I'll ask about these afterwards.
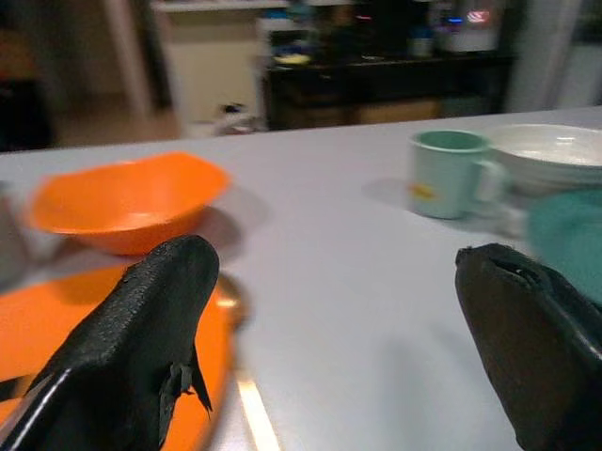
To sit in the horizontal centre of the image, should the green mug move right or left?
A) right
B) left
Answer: B
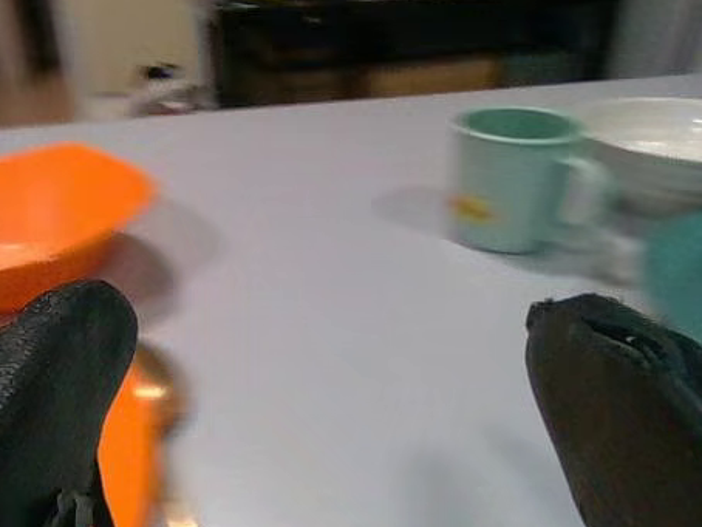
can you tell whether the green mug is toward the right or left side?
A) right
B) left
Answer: A
